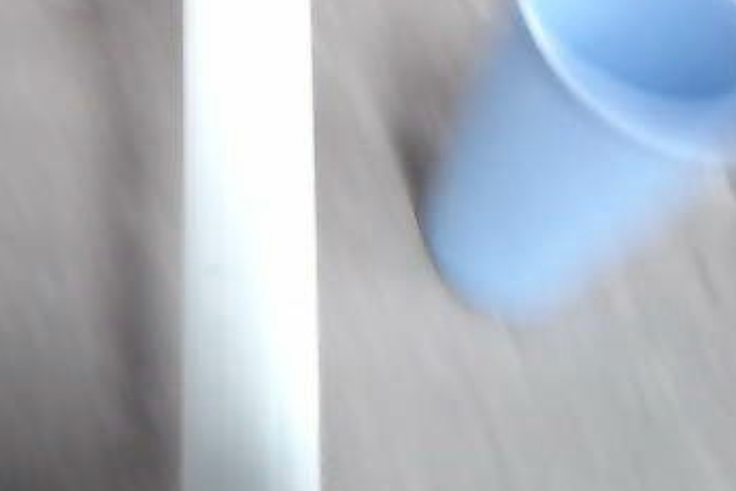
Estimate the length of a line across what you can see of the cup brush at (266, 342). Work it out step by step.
Actual span ≈ 1.7 cm
Edge pixels: (182, 343), (318, 342)
Span in pixels = √((318 − 182)² + (343 − 342)²) = 136 px
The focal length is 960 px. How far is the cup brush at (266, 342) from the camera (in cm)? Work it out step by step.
Distance = focal length × actual span / span in pixels = 960 × 1.7 / 136 = 12.0 cm
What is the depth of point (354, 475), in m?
0.31
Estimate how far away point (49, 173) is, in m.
0.34
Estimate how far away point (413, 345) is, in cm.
34.1
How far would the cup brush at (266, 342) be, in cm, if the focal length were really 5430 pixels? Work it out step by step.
Distance = focal length × actual span / span in pixels = 5430 × 1.7 / 136 = 67.9 cm
